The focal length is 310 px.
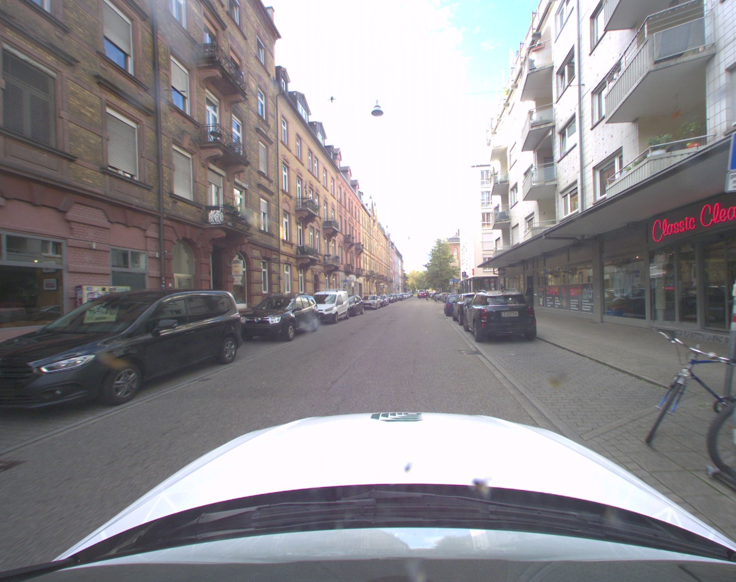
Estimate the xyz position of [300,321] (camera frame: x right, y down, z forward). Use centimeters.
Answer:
(-256, 118, 1228)

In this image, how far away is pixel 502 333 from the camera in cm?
887

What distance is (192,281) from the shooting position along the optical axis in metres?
13.8

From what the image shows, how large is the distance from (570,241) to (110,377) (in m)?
15.6

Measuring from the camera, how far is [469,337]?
10.2 metres

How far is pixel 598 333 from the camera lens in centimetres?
881

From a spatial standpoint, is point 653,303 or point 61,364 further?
point 653,303

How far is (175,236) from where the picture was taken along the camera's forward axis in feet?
41.4

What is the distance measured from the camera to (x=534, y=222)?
57.3 feet

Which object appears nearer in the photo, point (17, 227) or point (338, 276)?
point (17, 227)

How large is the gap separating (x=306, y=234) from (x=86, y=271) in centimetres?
1743

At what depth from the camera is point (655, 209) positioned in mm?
8021

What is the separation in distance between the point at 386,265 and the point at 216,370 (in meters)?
73.1

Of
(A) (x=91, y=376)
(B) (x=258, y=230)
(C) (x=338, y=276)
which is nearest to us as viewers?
(A) (x=91, y=376)

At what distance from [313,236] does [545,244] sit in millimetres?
19441

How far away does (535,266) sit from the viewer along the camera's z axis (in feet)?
60.5

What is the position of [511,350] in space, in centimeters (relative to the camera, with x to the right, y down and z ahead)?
(378, 153, 784)

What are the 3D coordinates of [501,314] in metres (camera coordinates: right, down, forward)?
(4.00, 0.69, 8.91)

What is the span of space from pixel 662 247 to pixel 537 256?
31.0ft

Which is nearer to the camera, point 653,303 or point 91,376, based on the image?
point 91,376

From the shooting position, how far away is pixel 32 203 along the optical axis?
845 centimetres

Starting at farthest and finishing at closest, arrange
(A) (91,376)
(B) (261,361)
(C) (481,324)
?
1. (C) (481,324)
2. (B) (261,361)
3. (A) (91,376)

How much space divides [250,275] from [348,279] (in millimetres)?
18368
